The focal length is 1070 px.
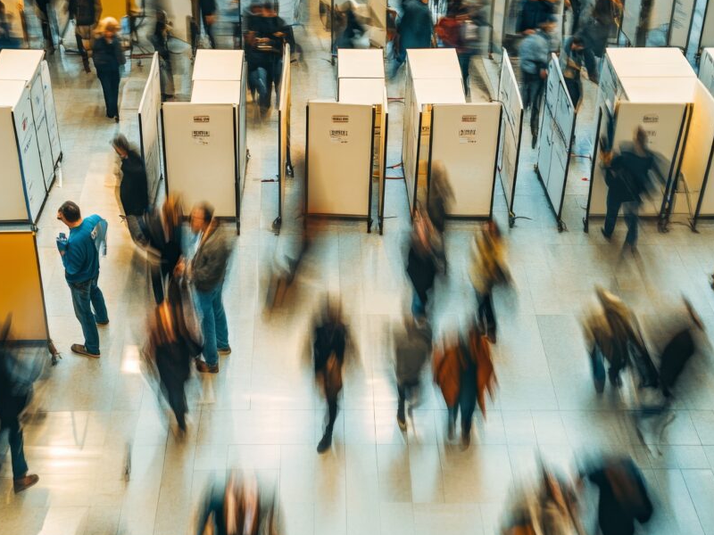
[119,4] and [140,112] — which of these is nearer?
[140,112]

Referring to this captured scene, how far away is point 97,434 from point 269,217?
4136mm

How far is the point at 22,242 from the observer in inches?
391

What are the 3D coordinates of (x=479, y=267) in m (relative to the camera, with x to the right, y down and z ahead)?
(1.13, 0.00, 9.93)

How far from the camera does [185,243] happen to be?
1116 centimetres

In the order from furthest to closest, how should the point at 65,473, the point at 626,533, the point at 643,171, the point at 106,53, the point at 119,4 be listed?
the point at 119,4
the point at 106,53
the point at 643,171
the point at 65,473
the point at 626,533

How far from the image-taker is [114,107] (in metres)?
15.1

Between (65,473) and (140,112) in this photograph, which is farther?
(140,112)

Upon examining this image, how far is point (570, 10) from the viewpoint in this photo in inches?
703

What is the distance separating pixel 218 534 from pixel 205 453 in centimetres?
212

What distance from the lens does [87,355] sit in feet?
35.3

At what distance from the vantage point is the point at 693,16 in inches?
693

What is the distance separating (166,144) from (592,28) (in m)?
6.15

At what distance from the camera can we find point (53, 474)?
9.44 metres

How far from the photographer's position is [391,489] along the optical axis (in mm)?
9398

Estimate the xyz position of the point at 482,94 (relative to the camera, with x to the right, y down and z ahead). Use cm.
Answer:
(187, -258, 1605)

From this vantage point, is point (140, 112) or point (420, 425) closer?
point (420, 425)

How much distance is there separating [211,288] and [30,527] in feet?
8.49

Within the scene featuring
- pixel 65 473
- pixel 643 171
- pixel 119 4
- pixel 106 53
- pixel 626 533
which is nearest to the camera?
pixel 626 533

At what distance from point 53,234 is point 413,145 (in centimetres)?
445

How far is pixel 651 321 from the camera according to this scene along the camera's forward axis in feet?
37.4

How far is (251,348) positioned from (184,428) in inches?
52.9

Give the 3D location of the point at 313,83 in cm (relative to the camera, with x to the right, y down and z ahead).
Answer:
(-67, -284, 1649)
